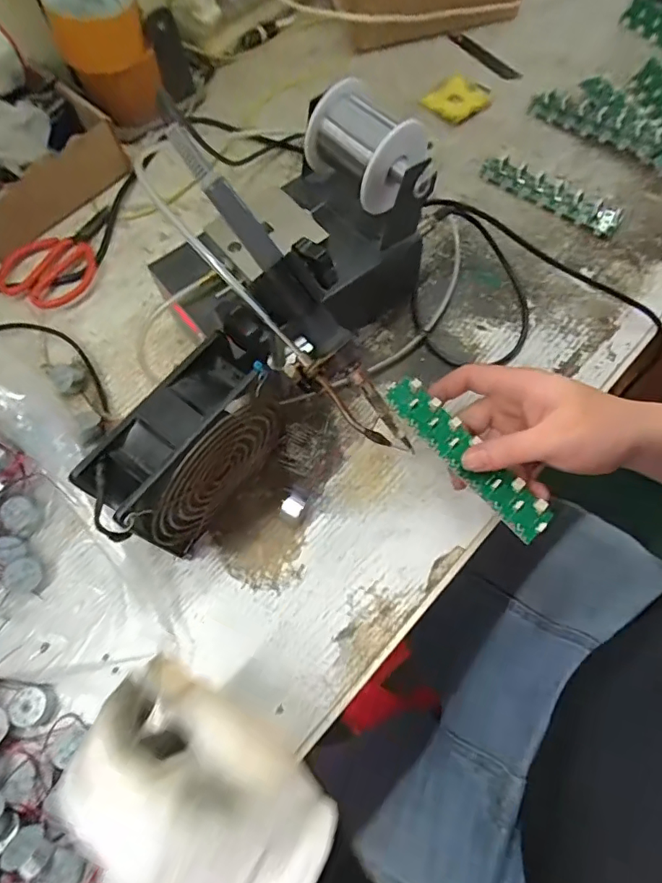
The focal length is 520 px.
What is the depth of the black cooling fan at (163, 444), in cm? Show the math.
Edges: (105, 534), (271, 370)
Real size ~ 15.3 cm
Apparent size = sqrt((271 - 105)**2 + (534 - 370)**2) = 233 px
Depth = focal length * real size / apparent size = 520 * 15.3 / 233 = 34.1 cm
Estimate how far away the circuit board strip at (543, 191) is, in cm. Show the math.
Edges: (485, 161), (619, 227)
Real size ~ 14.0 cm
Apparent size = sqrt((619 - 485)**2 + (227 - 161)**2) = 149 px
Depth = focal length * real size / apparent size = 520 * 14.0 / 149 = 48.9 cm
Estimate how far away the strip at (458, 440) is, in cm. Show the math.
Edges: (393, 382), (543, 532)
Real size ~ 14.5 cm
Apparent size = sqrt((543 - 393)**2 + (532 - 382)**2) = 212 px
Depth = focal length * real size / apparent size = 520 * 14.5 / 212 = 35.6 cm
